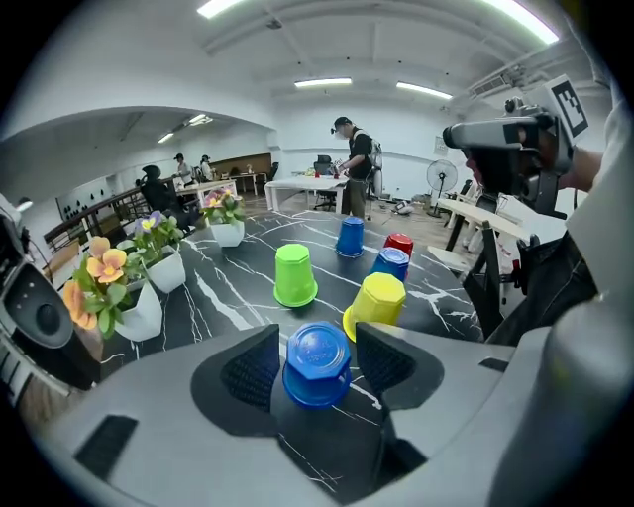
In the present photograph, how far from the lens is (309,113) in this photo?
3250 millimetres

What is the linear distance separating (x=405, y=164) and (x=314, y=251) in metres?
4.624

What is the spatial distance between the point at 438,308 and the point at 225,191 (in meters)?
0.509

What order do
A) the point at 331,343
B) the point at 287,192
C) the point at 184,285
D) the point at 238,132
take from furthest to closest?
the point at 238,132, the point at 287,192, the point at 184,285, the point at 331,343

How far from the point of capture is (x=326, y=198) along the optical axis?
11.423 feet

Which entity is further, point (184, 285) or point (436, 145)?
point (436, 145)

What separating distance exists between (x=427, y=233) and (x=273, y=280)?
2.893 metres

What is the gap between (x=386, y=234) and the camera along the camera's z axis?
0.460 meters

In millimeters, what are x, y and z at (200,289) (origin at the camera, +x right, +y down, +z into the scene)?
(-221, 70, 236)

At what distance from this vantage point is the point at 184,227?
1.492m

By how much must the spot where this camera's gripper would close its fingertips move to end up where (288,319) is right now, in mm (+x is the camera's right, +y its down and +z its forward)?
(-50, 43, 93)

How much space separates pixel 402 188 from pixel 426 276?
4.557 meters

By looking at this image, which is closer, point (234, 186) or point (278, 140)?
point (234, 186)

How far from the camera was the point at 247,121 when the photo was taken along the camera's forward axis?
2.780 m

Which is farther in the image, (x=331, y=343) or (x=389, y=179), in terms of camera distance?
(x=389, y=179)

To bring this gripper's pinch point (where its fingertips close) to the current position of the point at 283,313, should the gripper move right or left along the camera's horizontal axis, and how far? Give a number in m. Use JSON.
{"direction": "left", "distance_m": 0.059}

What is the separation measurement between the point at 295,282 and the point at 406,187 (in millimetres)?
4779

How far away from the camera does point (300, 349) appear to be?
8.8 centimetres

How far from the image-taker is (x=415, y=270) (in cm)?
30.3

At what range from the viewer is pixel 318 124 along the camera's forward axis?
338.7cm

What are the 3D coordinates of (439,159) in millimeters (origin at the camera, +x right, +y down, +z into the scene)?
(3145, -2420, 2901)

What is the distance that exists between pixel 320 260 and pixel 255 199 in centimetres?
429.7

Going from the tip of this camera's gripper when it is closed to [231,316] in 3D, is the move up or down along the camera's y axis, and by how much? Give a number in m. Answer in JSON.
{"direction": "down", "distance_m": 0.043}

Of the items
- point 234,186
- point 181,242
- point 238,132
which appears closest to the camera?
point 181,242

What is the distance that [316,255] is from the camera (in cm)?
34.4

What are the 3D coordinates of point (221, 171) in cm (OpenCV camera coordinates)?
(-344.1, -287.8, 440.9)

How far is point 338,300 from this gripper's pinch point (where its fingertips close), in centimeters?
13.1
